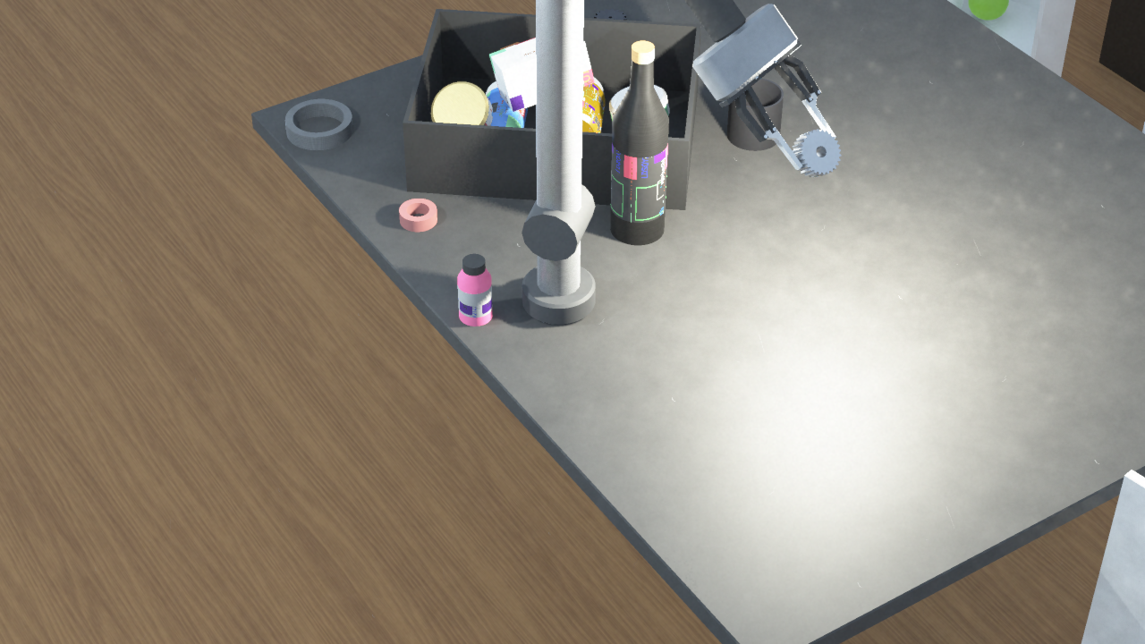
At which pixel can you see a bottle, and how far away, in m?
(640, 156), 2.707 m

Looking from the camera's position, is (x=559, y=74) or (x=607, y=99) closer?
(x=559, y=74)

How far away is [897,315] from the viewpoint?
269.6cm

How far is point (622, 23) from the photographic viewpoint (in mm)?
3021

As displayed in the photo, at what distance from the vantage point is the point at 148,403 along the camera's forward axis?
12.944 ft

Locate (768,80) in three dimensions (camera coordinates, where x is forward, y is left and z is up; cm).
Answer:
(311.9, -30.3, 37.4)

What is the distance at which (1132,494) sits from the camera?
2311 mm

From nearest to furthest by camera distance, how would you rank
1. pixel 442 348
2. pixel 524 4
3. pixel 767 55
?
pixel 767 55, pixel 442 348, pixel 524 4

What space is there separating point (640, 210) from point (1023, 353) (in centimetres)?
54.9

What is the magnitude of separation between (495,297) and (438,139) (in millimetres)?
263

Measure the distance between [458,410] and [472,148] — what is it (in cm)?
117.7

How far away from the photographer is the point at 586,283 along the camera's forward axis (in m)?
2.689

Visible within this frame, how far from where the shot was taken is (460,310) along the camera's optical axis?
2.673 metres

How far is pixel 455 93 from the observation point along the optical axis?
9.451ft

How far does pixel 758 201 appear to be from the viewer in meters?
2.884

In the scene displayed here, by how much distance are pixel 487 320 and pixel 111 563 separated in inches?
49.87

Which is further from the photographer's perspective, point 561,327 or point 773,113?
point 773,113

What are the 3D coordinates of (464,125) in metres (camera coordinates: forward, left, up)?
(2.816, 0.150, 0.274)
